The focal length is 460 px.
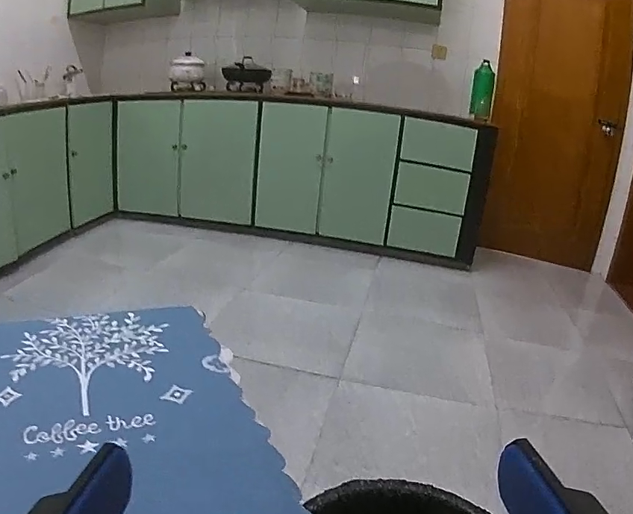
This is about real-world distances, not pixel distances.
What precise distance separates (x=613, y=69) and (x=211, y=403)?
9.690 ft

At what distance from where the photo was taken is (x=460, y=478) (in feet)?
3.193

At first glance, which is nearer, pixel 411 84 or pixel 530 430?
pixel 530 430

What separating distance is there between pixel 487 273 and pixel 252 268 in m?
1.224

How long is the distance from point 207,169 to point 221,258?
0.600m

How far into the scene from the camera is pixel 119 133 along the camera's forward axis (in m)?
2.512

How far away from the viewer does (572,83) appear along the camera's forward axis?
2312 millimetres

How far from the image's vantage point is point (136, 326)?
54.4cm

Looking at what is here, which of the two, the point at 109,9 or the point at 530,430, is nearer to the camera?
the point at 530,430

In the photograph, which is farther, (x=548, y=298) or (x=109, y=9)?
(x=109, y=9)

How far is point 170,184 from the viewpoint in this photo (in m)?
2.542

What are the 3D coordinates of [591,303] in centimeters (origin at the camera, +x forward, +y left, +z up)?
(209.8, -145.7, -21.0)

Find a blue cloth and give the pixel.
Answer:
(134, 513)

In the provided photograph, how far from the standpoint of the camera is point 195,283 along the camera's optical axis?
6.160 ft

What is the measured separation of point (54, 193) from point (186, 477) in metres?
2.225

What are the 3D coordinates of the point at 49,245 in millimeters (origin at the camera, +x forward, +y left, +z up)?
(2194, 1452, 102)

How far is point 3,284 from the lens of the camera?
1706mm

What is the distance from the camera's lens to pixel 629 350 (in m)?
1.648
